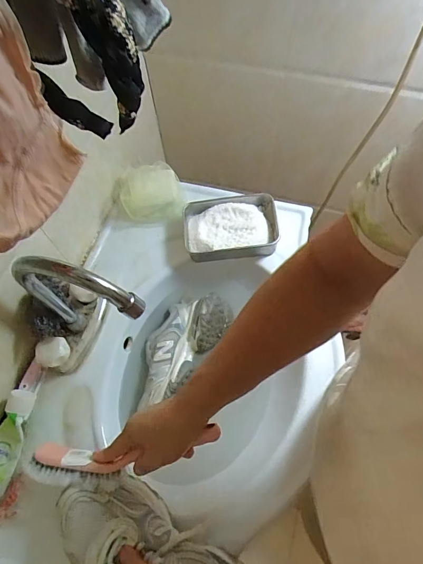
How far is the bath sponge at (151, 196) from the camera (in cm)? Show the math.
Opposite edges: (118, 193), (184, 192)
True span parallel to the image plane ≈ 11.2 cm
Span in pixels = √((184 − 118)² + (193 − 192)²) = 66 px
Focal length ≈ 370 px
Depth = focal length × true span / span in pixels = 370 × 11.2 / 66 = 62.8 cm
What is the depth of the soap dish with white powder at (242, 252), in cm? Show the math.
Opposite edges: (183, 231), (278, 224)
True span parallel to the image plane ≈ 15.4 cm
Span in pixels = √((278 − 183)² + (231 − 224)²) = 95 px
Depth = focal length × true span / span in pixels = 370 × 15.4 / 95 = 60.0 cm
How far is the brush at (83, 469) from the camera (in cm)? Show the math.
Opposite edges: (27, 464), (214, 442)
True span parallel to the image plane ≈ 21.2 cm
Span in pixels = √((214 − 27)² + (464 − 442)²) = 188 px
Depth = focal length × true span / span in pixels = 370 × 21.2 / 188 = 41.7 cm
